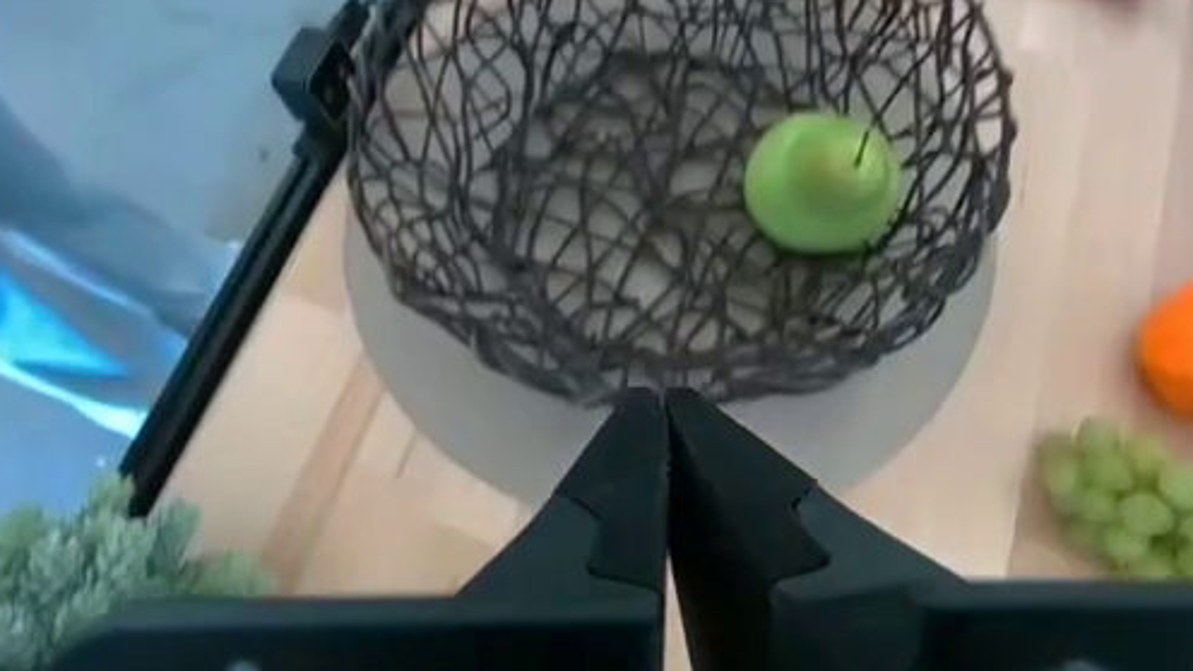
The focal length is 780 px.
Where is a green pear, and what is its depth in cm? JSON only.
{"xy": [821, 171], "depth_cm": 37.6}
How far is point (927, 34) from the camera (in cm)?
39.8
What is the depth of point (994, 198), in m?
0.327
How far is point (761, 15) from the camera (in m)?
0.478
